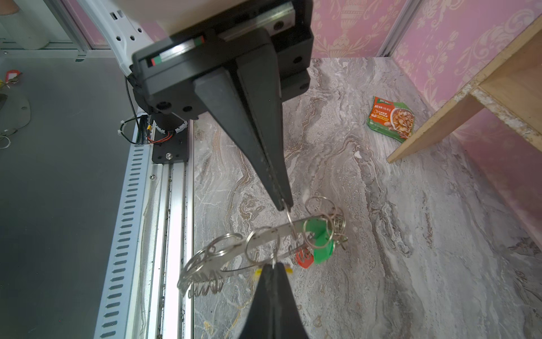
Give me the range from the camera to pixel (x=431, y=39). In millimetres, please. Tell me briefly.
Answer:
The range from the camera to pixel (x=431, y=39) is 610 mm.
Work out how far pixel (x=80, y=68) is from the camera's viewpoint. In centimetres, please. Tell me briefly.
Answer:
The depth of pixel (x=80, y=68) is 51.0 cm.
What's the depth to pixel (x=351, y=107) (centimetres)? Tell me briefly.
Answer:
Looking through the camera, pixel (x=351, y=107) is about 55.8 cm away.
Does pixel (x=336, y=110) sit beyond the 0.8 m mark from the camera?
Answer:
no
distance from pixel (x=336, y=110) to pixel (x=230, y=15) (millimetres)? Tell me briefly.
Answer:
Measured in 3D, the distance from pixel (x=336, y=110) to pixel (x=230, y=15) is 499 mm.
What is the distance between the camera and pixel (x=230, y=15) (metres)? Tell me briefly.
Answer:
The distance between the lens and pixel (x=230, y=15) is 0.097 m.
